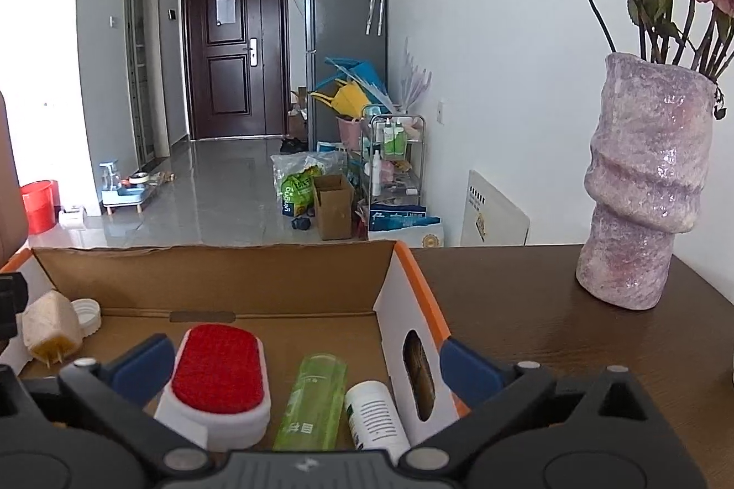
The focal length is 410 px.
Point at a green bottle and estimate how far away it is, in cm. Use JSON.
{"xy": [313, 400], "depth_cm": 22.3}
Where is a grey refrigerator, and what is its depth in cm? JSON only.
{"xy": [346, 36], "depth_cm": 257.7}
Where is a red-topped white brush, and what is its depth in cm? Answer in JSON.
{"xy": [218, 384], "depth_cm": 19.7}
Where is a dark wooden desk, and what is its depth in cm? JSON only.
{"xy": [555, 317], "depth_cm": 32.7}
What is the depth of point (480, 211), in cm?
122.2
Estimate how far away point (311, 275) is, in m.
0.33
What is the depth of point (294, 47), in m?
4.16
